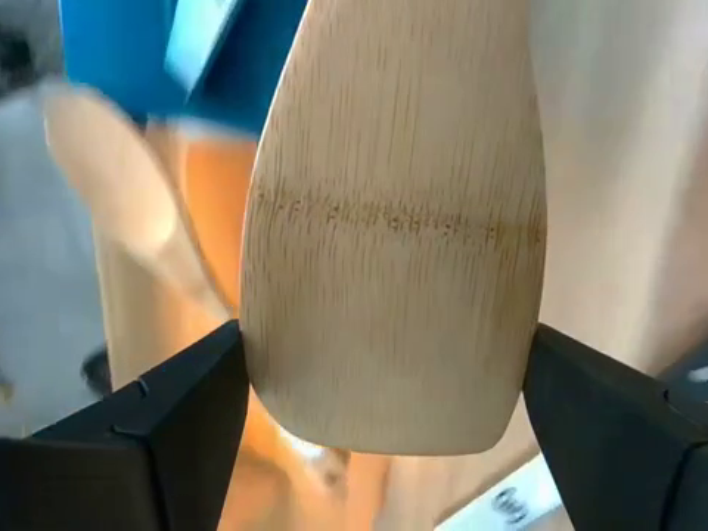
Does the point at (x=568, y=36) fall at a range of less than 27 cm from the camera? Yep.
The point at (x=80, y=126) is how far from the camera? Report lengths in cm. 23.6 cm.
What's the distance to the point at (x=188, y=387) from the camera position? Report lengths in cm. 7.3 cm.
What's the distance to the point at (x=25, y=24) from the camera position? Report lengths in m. 1.282 m.
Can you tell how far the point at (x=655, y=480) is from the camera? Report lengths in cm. 6.6 cm.
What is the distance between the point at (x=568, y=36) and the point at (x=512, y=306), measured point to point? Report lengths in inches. 6.3 in.
